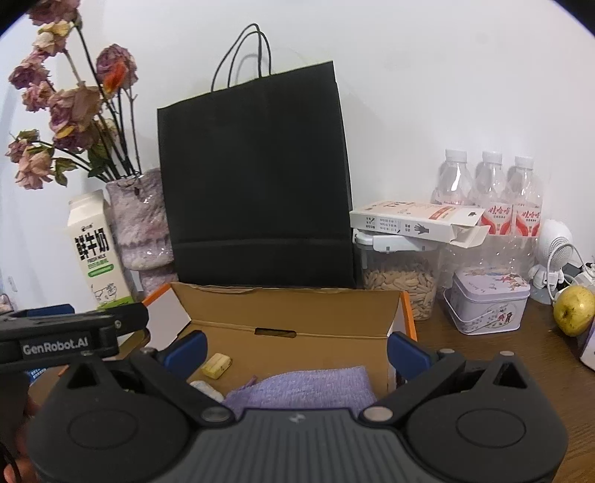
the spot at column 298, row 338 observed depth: 35.1 cm
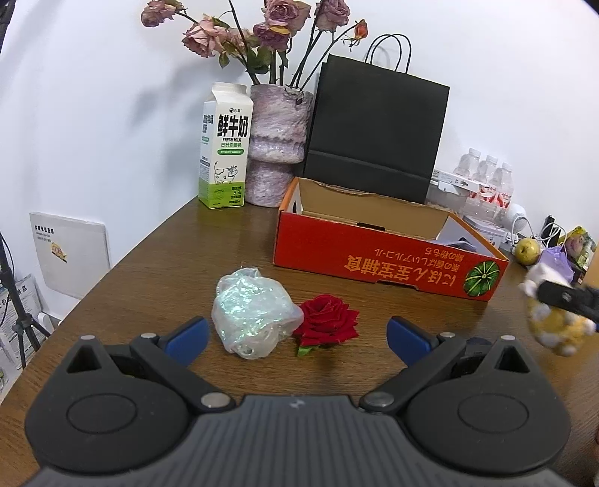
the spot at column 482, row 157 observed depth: 59.4 cm
